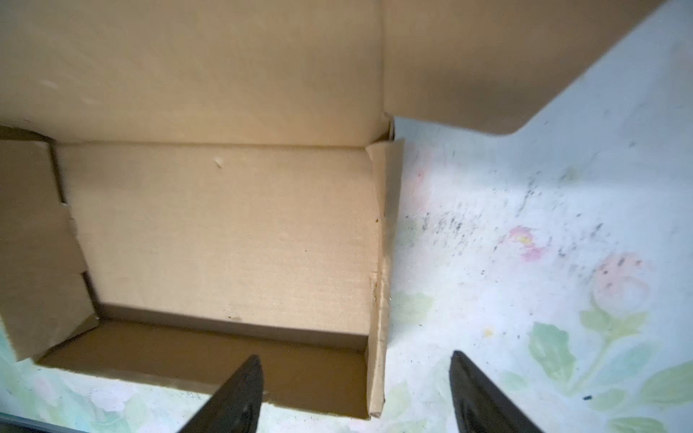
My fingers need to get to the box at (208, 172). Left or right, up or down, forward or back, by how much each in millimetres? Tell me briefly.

Shift 109mm to the left, 38mm up and 125mm forward.

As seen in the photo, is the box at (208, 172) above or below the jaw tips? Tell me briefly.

In the photo, the box at (208, 172) is above the jaw tips.

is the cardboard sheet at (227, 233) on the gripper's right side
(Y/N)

N

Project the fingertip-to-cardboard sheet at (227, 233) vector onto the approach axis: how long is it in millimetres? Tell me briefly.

Estimated 116mm.

